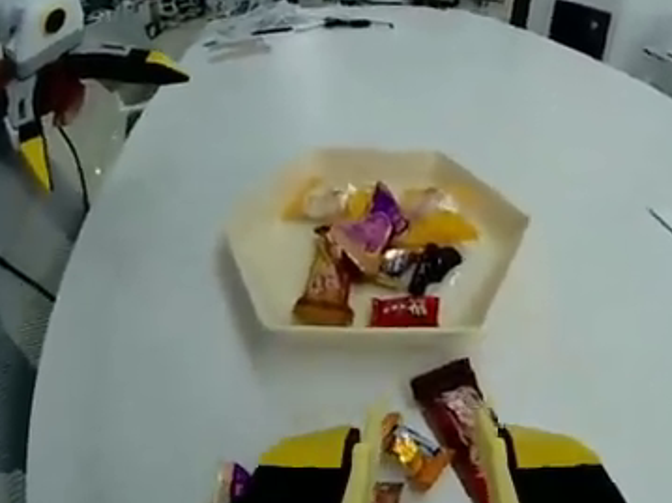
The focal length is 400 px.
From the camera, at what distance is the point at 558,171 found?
1.250ft

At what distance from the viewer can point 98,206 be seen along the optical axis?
0.376 m

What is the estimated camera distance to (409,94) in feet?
1.835

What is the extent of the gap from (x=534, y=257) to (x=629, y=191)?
198mm

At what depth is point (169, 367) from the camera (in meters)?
0.228

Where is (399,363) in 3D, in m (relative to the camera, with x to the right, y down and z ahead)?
(0.035, 0.065, 0.220)

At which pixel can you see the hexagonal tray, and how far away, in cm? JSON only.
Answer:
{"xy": [255, 258], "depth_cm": 28.4}

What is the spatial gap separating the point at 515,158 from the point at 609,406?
30.4 cm

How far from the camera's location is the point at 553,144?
1.415 feet

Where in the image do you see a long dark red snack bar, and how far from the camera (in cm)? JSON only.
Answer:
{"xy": [450, 412], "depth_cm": 18.0}

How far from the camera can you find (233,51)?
34.07 inches

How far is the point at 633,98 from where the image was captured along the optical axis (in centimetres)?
64.3

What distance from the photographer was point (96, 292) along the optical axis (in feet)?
0.921

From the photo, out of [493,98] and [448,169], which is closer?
[448,169]

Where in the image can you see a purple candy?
[236,483]

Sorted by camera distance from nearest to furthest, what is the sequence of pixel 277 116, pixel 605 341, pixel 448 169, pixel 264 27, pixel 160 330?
pixel 605 341
pixel 160 330
pixel 448 169
pixel 277 116
pixel 264 27

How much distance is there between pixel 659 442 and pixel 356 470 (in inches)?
7.90

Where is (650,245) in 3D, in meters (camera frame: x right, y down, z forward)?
(0.285, -0.007, 0.280)

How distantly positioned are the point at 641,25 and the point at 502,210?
2911 mm

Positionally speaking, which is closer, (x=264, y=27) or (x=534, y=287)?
(x=534, y=287)

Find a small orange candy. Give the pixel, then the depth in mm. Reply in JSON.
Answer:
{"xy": [409, 449], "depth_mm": 170}
